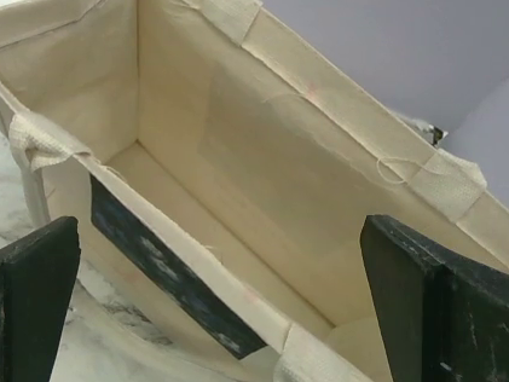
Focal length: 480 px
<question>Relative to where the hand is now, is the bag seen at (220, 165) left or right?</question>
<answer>Confirmed: left.</answer>
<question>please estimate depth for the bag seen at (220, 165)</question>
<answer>About 458 mm.</answer>
